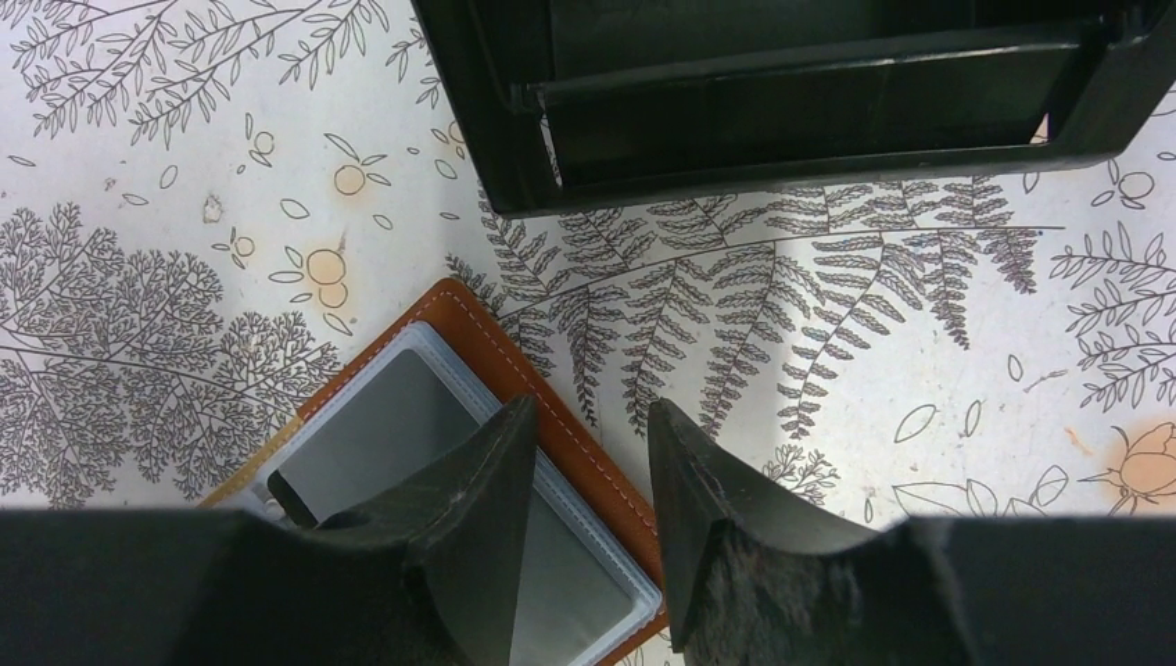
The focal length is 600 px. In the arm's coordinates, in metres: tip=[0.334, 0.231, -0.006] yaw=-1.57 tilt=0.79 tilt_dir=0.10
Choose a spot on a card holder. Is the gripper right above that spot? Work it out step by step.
Card holder: pixel (590, 576)
Spot straight below the gripper: (593, 408)
Gap right in the picture ~ 0.000 m
Gap up in the picture ~ -0.043 m
Picture right, in the arm's axes = (cos(yaw), sin(yaw)) = (cos(-1.57), sin(-1.57)) = (0.001, -1.000)
Picture up, in the arm's axes = (-sin(yaw), cos(yaw)) = (1.000, 0.001)
Move = gap right * picture right + gap up * picture up = 0.000 * (0.001, -1.000) + (-0.043) * (1.000, 0.001) = (-0.043, 0.000) m
New position = tip + move = (0.334, 0.231) + (-0.043, 0.000) = (0.291, 0.231) m
Length of the move = sqrt((-0.043)**2 + 0.000**2) = 0.043 m
Lined up (within 0.02 m)? 0.043 >= 0.02, so no
